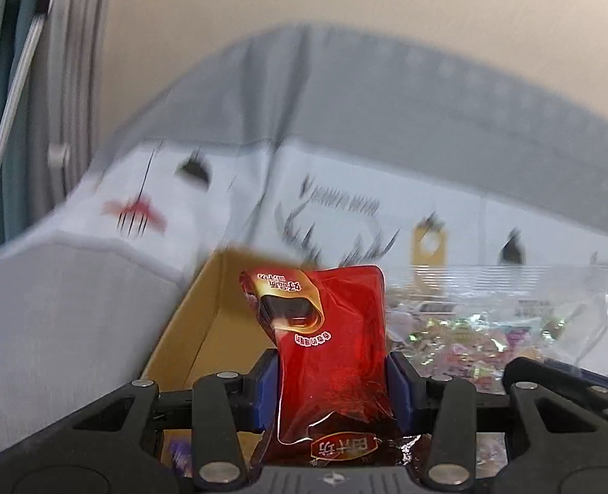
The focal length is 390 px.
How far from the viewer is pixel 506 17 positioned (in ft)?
2.166

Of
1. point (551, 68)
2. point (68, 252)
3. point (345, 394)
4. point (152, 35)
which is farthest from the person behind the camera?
point (152, 35)

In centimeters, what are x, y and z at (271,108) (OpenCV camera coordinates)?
(-5.6, -22.5, 60.7)

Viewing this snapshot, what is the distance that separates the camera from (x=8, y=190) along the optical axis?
2.038 ft

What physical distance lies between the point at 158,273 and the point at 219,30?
0.644 meters

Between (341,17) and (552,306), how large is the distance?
0.712m

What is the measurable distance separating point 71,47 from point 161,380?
76.4cm

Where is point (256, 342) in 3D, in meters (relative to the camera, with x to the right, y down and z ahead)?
(-0.059, 0.116, 0.461)

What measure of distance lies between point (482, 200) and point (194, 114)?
51.5 cm

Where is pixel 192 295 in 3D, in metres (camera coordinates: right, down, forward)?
(-0.109, 0.046, 0.370)

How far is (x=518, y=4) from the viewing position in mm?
642

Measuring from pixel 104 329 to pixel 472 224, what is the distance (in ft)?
1.847

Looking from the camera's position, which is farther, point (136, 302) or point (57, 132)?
point (57, 132)

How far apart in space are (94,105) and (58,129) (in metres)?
0.261

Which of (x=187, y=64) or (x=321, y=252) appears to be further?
(x=187, y=64)

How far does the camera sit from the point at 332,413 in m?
0.118

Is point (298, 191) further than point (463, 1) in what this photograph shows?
No

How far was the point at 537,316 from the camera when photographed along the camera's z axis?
1.905 ft

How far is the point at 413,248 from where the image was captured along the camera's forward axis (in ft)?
1.939

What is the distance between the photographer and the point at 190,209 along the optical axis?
47.4cm

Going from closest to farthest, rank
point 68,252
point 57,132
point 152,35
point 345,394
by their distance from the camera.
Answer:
point 345,394
point 68,252
point 57,132
point 152,35

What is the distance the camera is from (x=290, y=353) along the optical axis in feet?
0.438

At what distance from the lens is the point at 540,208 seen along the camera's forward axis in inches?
25.14
